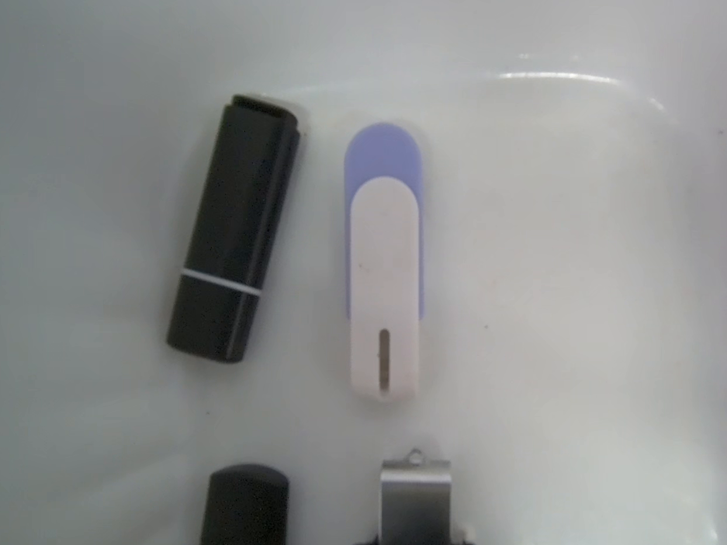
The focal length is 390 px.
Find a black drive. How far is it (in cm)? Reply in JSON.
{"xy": [232, 228], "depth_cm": 8.9}
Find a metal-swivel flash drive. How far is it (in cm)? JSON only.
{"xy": [416, 495], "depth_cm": 9.0}
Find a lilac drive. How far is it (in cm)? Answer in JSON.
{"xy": [385, 264], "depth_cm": 9.1}
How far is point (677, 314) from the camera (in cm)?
9.9
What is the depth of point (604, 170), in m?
0.098
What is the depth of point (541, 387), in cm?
10.0
